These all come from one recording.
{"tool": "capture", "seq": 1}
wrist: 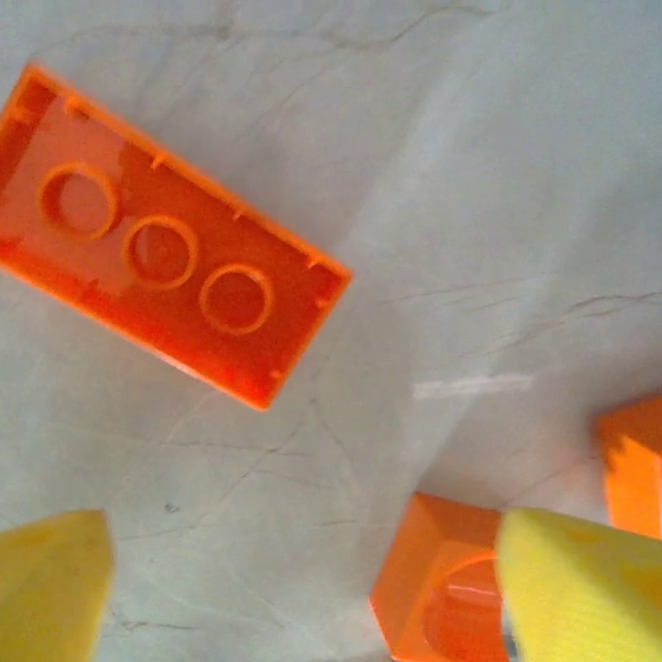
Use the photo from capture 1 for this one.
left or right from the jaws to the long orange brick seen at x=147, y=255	left
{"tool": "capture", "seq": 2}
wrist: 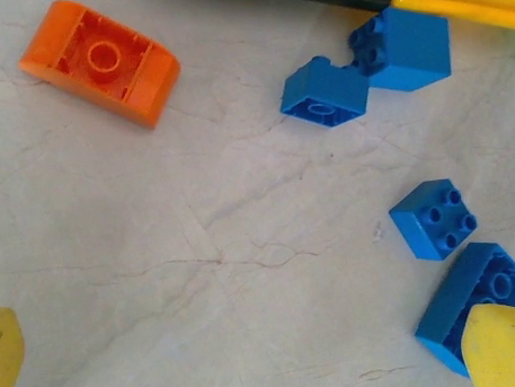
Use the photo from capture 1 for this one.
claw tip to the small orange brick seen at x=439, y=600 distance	1.9 inches
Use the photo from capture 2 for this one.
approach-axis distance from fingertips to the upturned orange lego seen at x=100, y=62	4.7 inches
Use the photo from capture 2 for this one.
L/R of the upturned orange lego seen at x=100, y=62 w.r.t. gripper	left
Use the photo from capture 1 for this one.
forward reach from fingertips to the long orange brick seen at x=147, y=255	1.0 inches
